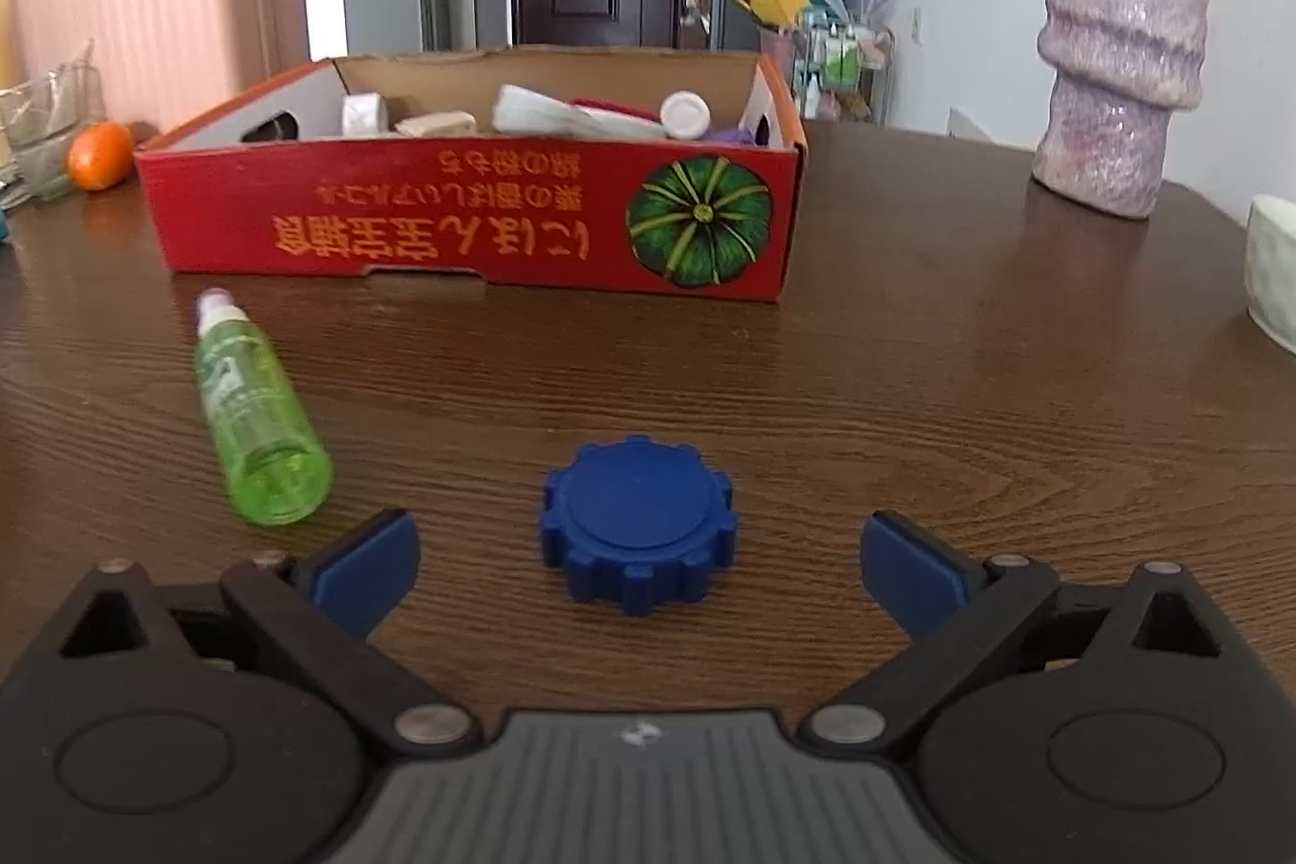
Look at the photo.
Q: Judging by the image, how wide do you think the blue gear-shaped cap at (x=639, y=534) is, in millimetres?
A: 51 millimetres
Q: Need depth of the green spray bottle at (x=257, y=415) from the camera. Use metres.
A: 0.188 metres
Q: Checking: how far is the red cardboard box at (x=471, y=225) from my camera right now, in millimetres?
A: 297 millimetres
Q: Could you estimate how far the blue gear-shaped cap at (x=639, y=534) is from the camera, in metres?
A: 0.175 metres
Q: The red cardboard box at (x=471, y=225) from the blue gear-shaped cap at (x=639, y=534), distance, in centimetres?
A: 17.4 centimetres
